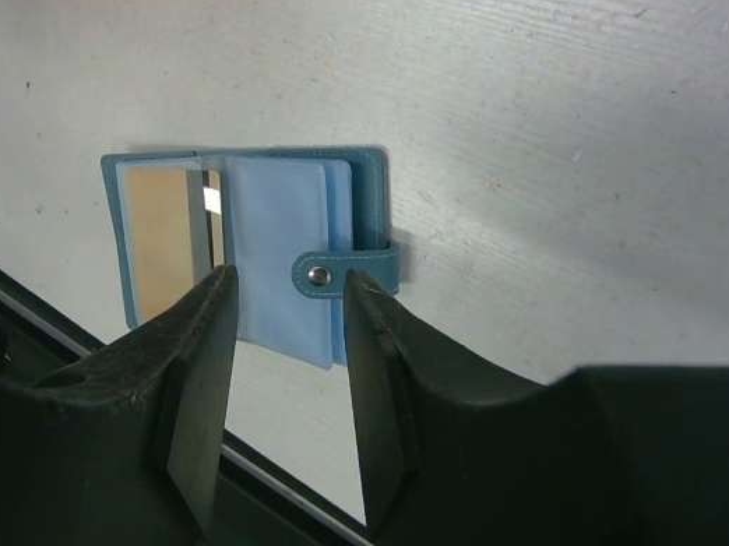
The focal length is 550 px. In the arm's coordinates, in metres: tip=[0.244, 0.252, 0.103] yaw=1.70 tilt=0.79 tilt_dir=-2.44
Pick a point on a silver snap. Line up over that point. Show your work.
Silver snap: at (320, 274)
Spot straight below the gripper: (408, 205)
Error right in the picture ~ -0.030 m
Error up in the picture ~ -0.028 m
Picture right, in the arm's axes = (cos(yaw), sin(yaw)) = (cos(1.70), sin(1.70)) = (-0.129, 0.992)
Picture up, in the arm's axes = (-sin(yaw), cos(yaw)) = (-0.992, -0.129)
Move = error right * picture right + error up * picture up = -0.030 * (-0.129, 0.992) + (-0.028) * (-0.992, -0.129) = (0.032, -0.026) m
Goal = tip + move = (0.244, 0.252) + (0.032, -0.026) = (0.276, 0.226) m
Length of the move = sqrt(0.032**2 + (-0.026)**2) = 0.041 m
Lined up to begin with (within 0.02 m)? 0.041 >= 0.02, so no
